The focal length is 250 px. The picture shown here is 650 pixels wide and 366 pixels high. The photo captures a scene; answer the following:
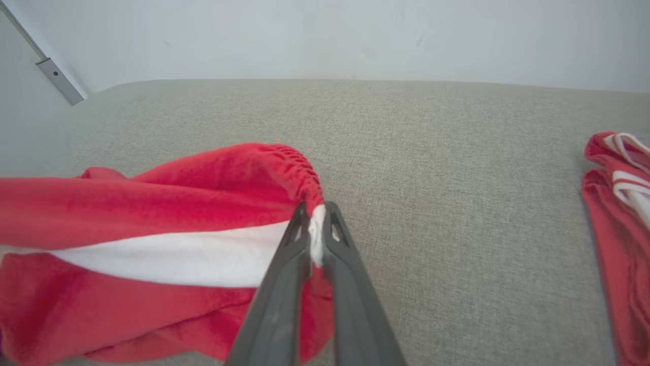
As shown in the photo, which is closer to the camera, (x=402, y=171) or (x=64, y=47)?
(x=402, y=171)

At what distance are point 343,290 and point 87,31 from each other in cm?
94.3

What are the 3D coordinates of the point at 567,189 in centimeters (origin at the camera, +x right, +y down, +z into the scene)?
(15.3, 0.5, 14.8)

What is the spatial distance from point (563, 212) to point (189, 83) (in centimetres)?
45.9

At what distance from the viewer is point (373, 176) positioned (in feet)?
0.579

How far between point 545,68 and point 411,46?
21.0cm

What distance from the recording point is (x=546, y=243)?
5.03 inches

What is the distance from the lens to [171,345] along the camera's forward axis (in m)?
0.115

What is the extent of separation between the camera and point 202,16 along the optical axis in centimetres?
49.8

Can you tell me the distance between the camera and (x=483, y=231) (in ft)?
0.451

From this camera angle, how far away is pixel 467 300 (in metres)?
0.116

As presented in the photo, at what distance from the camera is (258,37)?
19.37 inches

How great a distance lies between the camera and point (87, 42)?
0.653m

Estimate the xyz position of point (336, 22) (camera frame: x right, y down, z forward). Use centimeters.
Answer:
(2.5, -27.8, 42.7)

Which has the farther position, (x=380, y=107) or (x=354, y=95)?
(x=354, y=95)

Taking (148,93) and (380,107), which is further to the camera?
(148,93)

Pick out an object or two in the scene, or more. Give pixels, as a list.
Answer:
- gathered waistband (300, 171)

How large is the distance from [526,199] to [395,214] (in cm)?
8.0
